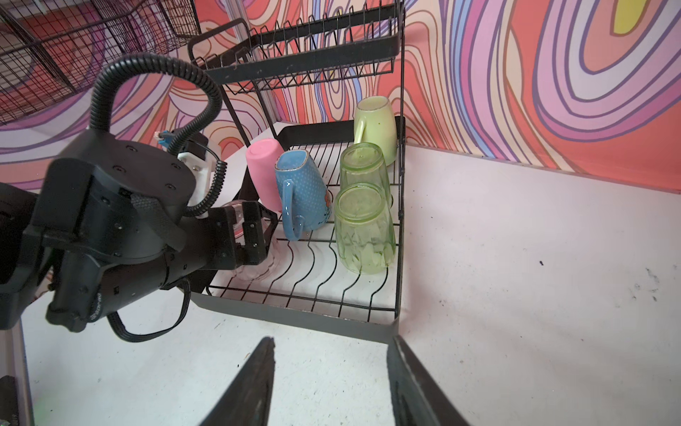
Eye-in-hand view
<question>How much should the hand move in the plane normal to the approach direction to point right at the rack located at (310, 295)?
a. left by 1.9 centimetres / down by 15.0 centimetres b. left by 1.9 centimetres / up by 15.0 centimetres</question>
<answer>a.</answer>
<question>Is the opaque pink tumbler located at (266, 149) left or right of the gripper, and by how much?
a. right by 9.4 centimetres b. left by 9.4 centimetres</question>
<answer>b.</answer>
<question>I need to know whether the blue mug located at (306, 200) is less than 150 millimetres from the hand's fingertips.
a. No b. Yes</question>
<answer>a.</answer>
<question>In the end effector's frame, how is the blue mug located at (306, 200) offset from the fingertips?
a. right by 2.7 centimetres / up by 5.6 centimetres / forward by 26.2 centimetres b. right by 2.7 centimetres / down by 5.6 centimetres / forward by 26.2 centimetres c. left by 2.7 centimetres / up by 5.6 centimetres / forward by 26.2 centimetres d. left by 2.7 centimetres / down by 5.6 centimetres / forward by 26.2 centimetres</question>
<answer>d.</answer>
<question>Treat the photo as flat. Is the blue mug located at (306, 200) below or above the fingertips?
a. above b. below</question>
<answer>a.</answer>
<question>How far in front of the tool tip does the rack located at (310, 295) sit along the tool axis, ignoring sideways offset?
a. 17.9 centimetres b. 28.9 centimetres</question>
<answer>a.</answer>
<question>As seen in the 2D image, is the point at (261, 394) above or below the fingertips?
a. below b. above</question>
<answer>a.</answer>
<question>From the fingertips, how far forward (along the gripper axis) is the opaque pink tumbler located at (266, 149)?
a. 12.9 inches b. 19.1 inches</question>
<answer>a.</answer>
